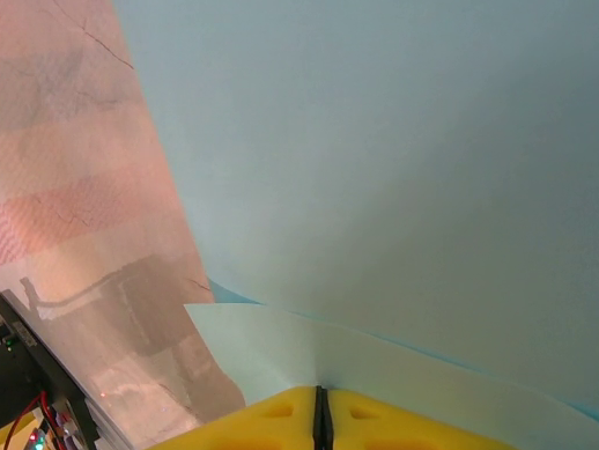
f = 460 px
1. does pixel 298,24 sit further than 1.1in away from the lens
Yes
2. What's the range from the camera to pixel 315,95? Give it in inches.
Roughly 2.6in.
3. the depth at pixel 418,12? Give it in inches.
Close to 2.0in.
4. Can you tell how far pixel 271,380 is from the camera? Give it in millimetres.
106mm from the camera.
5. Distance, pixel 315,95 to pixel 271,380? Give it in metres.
About 0.069m.
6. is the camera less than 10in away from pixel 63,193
Yes
